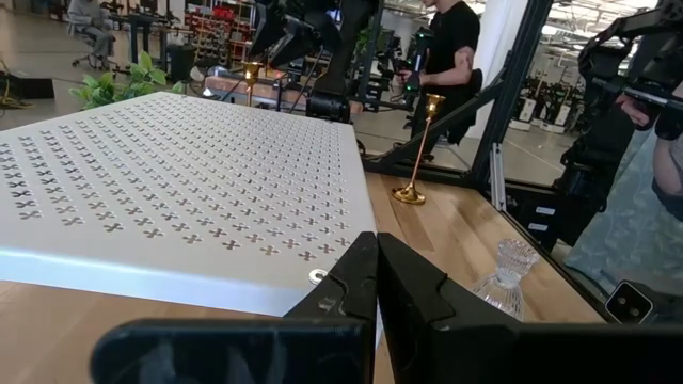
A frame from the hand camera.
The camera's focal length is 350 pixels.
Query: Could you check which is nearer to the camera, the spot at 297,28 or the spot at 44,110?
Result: spot at 297,28
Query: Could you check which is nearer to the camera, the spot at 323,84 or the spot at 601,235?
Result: spot at 323,84
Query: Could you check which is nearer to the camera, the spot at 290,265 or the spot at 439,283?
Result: spot at 439,283
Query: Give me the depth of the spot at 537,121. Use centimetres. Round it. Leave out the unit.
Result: 364
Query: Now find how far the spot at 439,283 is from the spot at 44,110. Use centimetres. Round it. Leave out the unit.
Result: 351
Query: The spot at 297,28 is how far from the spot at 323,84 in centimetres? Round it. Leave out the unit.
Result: 18
